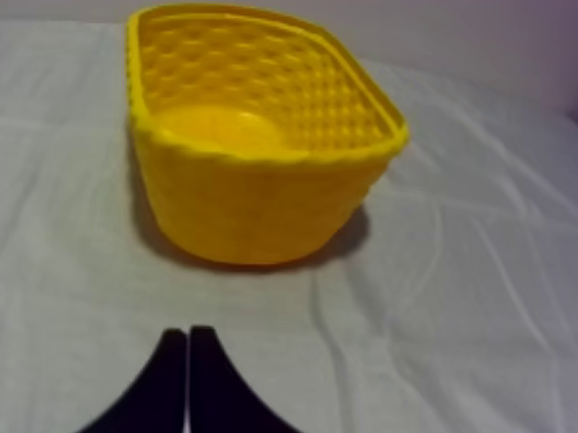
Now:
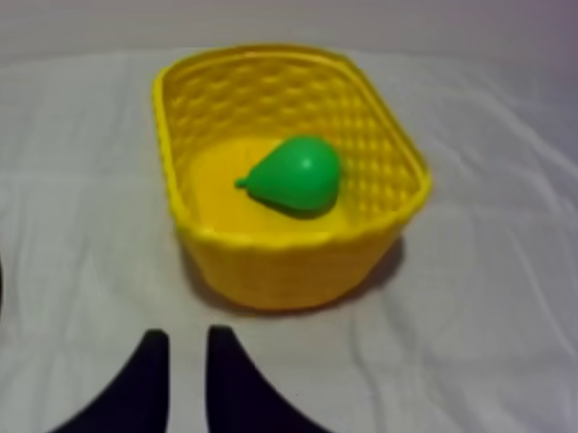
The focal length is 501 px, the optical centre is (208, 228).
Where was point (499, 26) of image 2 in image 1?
[471, 44]
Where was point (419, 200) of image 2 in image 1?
[395, 143]
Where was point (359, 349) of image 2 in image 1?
[321, 314]
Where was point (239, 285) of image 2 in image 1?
[195, 220]
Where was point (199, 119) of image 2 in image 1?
[167, 76]
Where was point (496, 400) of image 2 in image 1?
[470, 382]
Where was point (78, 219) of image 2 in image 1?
[27, 160]
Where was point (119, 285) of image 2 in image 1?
[61, 224]
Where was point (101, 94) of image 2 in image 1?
[68, 56]
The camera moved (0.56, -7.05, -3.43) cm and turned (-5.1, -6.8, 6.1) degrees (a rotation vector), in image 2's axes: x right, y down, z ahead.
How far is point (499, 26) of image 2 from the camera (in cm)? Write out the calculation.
In image 1: (471, 44)
Lens distortion: too large to triangulate
Estimated depth ~ 55.0 cm
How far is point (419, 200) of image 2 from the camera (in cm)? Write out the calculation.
In image 1: (395, 143)
Lens distortion: too large to triangulate
Estimated depth ~ 30.5 cm
